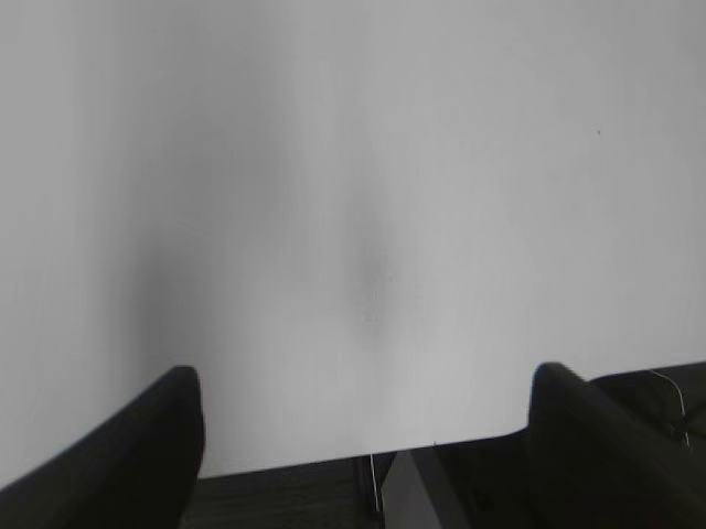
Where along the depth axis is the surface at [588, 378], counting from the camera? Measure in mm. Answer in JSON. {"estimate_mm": 302}
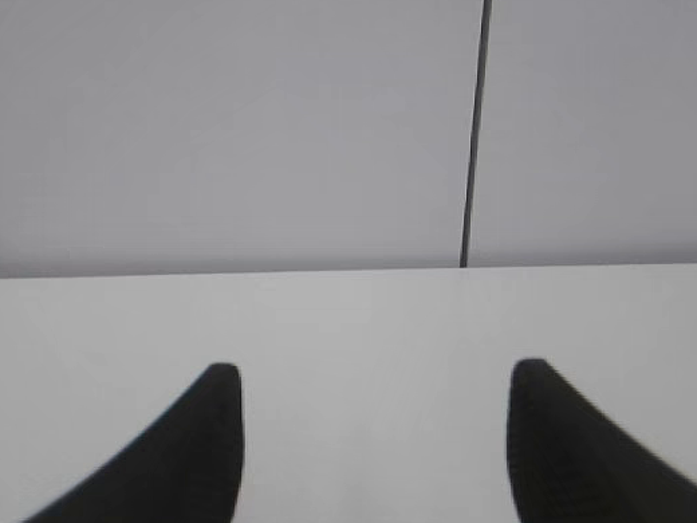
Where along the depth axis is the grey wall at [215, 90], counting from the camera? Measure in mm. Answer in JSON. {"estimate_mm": 485}
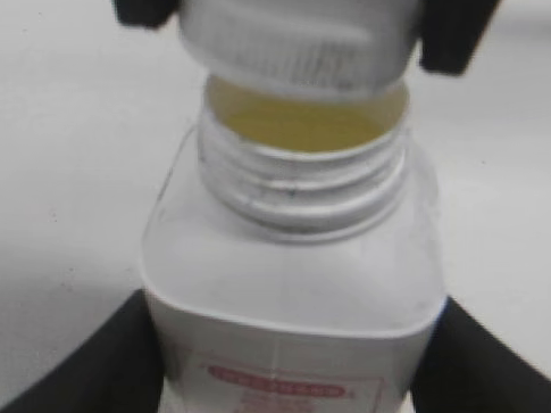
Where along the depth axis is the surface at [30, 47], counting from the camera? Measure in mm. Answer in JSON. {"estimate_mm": 314}
